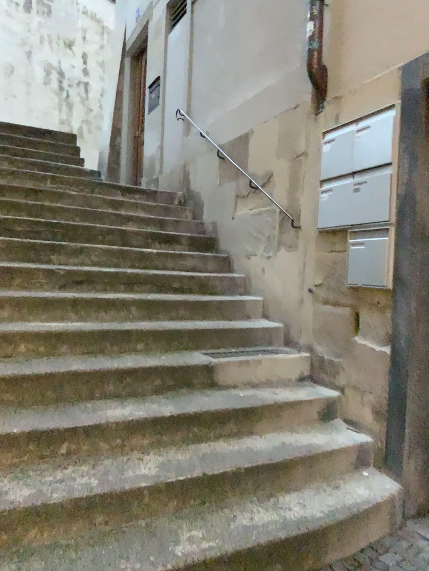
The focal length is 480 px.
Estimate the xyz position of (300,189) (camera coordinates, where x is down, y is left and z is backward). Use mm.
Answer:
(-652, -583, -3253)

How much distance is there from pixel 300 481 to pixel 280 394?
538 mm

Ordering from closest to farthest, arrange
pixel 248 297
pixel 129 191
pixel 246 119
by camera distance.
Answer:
pixel 248 297 → pixel 246 119 → pixel 129 191

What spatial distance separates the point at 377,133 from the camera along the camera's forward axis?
2.56 m

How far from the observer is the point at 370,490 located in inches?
89.5

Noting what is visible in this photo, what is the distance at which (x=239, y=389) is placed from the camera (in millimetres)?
2739

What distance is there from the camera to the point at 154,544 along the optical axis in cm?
175

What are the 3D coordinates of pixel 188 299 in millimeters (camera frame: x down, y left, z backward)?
(99, 186, -3392)

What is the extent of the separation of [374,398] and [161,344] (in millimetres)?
1228

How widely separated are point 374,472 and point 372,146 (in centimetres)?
172

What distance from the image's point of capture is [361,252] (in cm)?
267

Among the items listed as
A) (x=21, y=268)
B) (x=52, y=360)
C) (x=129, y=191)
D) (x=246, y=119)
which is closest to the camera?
(x=52, y=360)

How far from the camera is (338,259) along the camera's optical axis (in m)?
2.87

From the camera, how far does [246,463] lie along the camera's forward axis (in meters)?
2.19

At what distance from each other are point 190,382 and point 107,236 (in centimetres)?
178

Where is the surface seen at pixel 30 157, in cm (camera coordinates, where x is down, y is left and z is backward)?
(-129, 186, -485)

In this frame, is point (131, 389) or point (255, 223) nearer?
point (131, 389)

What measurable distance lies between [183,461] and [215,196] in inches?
113

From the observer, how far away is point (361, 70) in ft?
8.92

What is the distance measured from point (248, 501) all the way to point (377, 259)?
1.38 metres

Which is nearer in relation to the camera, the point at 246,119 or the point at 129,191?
the point at 246,119

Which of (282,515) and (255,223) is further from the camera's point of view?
(255,223)

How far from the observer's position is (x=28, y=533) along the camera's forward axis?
5.58 feet
